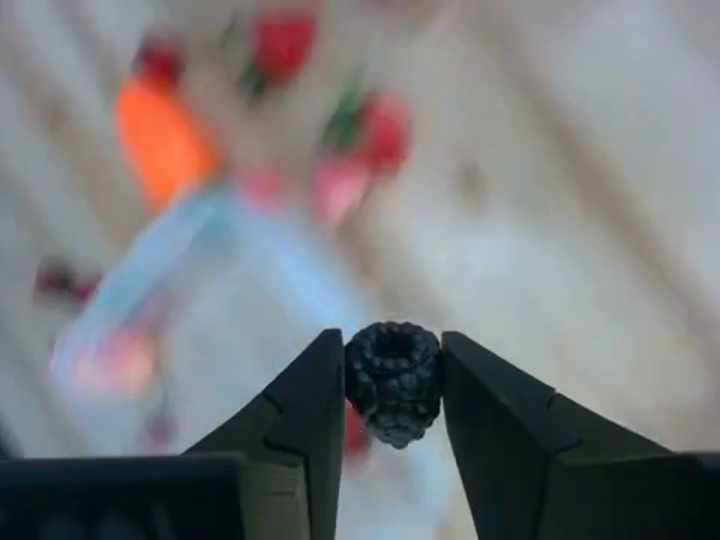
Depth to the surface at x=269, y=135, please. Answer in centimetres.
It's about 26.4 centimetres away.
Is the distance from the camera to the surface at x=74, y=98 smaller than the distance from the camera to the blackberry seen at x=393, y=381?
No.
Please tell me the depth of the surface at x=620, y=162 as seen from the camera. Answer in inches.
Maybe 8.3 inches.
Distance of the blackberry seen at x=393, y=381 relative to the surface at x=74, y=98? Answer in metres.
About 0.312 metres.
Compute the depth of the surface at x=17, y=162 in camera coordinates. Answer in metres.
About 0.340 metres.
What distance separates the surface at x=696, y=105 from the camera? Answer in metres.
0.198 metres.
